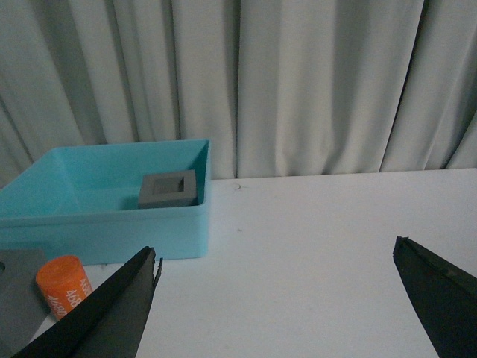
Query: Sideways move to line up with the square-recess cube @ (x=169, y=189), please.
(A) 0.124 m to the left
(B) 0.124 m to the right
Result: (A)
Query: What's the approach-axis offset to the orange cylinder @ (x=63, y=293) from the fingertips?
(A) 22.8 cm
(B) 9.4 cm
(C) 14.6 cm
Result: (C)
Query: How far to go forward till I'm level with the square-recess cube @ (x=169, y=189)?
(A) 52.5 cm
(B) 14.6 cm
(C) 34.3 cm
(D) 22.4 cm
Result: (C)
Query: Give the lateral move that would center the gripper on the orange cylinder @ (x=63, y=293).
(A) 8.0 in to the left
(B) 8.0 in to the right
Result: (A)
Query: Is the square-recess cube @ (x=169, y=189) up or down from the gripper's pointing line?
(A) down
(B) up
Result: (A)
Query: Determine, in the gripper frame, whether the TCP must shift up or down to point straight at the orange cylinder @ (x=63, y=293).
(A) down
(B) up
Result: (A)
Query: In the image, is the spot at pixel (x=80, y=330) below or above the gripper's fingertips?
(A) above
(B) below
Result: (B)
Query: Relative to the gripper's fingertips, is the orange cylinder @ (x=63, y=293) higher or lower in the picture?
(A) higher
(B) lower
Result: (B)
